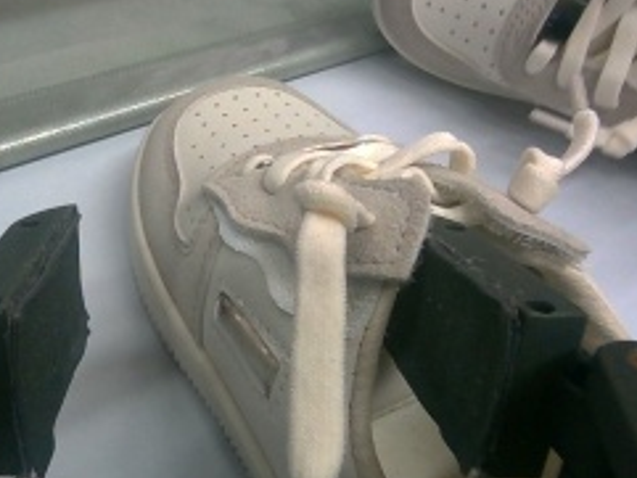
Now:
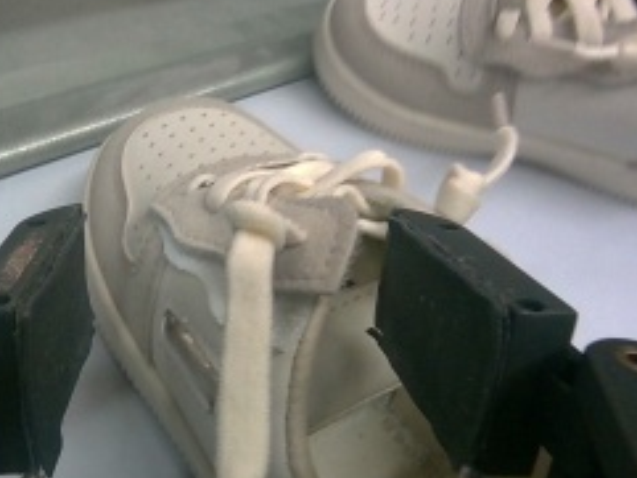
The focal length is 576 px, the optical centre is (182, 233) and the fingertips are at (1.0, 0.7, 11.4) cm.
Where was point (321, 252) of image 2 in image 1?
[390, 235]
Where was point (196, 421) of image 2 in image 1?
[249, 405]
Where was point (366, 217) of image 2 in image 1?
[434, 202]
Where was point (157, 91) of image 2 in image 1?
[208, 70]
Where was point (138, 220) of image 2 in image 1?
[191, 200]
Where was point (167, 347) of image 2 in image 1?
[220, 329]
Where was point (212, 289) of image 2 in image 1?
[270, 271]
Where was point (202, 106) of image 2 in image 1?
[255, 86]
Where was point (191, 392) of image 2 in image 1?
[245, 375]
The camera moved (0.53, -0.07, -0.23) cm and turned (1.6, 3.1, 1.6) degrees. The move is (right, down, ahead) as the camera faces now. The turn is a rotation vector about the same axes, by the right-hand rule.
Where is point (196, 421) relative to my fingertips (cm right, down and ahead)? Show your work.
In image 1: (249, 405)
Lens distortion: small
Without the rotation = (249, 405) rotated by (-1.6, -3.1, -1.6) degrees = (223, 420)
Disparity in x = 223 - 196 = 27 px
Pixels from centre = 223 - 182 = 41 px
Depth = (focal length · move right - pixels from centre · move ahead) / disparity = (576 · 0.53 - 41 · (-0.23)) / 27 = (305.28 - (-9.43)) / 27 = 314.71 / 27 = 11.7 cm
Right of the camera = (x - centre x) · depth / focal length = (196 - 182) · 11.7 / 576 = 0.3 cm
Down from the camera = (y - centre y) · depth / focal length = (421 - 233) · 11.7 / 576 = 3.8 cm
From the fingertips = (right, down, depth) - fingertips = (0.3, 3.8, 11.7) - (1.0, 0.7, 11.4) = (-0.7, 3.1, 0.3) cm
Would the fingertips close on that exact spot? no
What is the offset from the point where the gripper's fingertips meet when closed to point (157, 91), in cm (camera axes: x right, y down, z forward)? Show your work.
In image 1: (208, 70)
Lens distortion: small, but the shift is too small to rely on once the turn is undone
Estimated depth ≈ 22.4 cm
Right of the camera = (x - centre x) · depth / focal length = (157 - 182) · 22.4 / 576 = -1.0 cm
Down from the camera = (y - centre y) · depth / focal length = (91 - 233) · 22.4 / 576 = -5.5 cm
From the fingertips = (right, down, depth) - fingertips = (-1.0, -5.5, 22.4) - (1.0, 0.7, 11.4) = (-2.0, -6.2, 11.0) cm
Would the fingertips close on that exact spot? no
